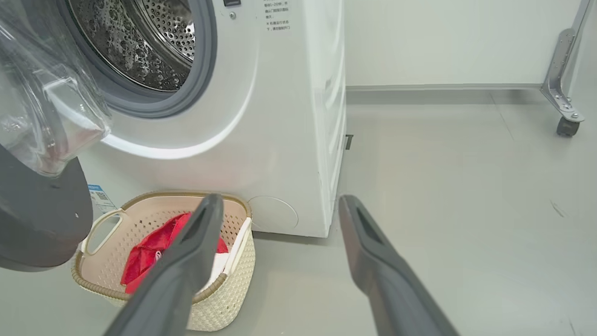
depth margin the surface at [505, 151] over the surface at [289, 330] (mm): 337
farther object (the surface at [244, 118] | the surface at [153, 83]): surface at [153, 83]
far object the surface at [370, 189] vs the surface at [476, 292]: surface at [370, 189]
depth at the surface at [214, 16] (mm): 407
